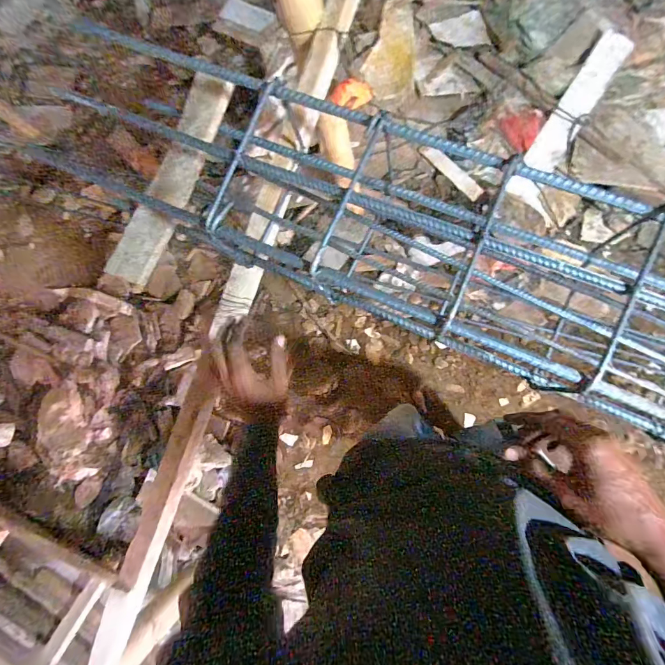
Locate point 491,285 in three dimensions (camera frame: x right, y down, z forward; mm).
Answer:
(231, -68, 541)

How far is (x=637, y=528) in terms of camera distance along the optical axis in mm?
330

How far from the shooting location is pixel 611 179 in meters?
1.192

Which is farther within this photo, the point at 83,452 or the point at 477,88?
the point at 83,452

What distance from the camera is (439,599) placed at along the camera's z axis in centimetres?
45.7

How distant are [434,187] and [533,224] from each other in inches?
13.50

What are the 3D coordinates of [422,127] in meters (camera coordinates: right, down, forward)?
(0.307, -0.700, 1.272)

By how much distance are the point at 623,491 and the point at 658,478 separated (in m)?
1.071

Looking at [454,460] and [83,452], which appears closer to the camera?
[454,460]

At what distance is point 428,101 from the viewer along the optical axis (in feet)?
4.078

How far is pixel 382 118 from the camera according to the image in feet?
1.380

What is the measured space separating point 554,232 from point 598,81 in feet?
1.586

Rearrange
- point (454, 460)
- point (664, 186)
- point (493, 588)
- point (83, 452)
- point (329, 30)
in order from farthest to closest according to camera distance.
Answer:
1. point (83, 452)
2. point (664, 186)
3. point (329, 30)
4. point (454, 460)
5. point (493, 588)

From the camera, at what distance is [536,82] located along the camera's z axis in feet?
4.004

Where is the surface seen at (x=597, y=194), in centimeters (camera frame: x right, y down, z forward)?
(27.4, -14.3, 38.5)

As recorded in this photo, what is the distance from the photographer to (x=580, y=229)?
1.218 metres

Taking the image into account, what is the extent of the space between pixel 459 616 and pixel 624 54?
1.613 metres

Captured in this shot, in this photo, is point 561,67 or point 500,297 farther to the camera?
point 561,67

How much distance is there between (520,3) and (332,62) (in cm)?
111.9

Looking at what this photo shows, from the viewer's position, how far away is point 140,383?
5.010 feet

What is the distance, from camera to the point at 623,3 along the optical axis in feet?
4.214

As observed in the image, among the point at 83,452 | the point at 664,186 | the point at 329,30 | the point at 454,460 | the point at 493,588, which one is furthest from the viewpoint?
the point at 83,452

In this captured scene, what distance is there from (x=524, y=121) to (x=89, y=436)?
193.0 centimetres
